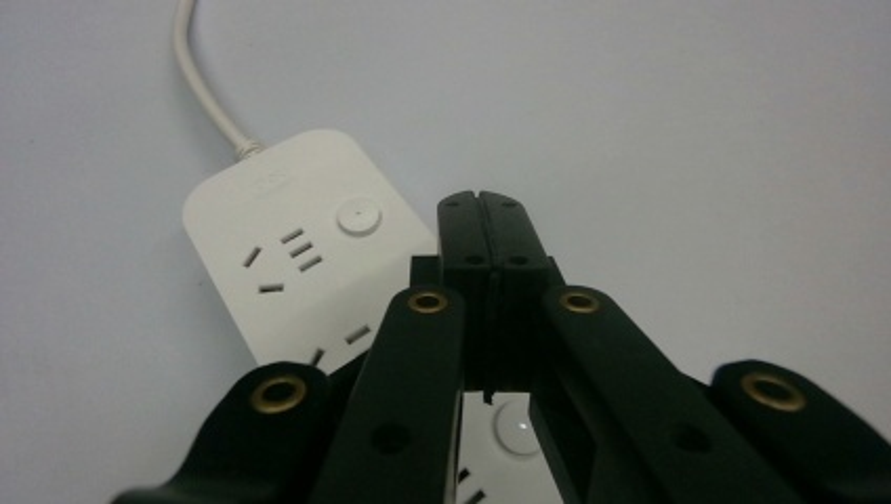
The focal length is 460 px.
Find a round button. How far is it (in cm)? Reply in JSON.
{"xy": [358, 217], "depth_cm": 15.5}
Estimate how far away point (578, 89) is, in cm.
23.5
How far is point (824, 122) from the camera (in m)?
0.227
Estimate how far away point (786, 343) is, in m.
0.170
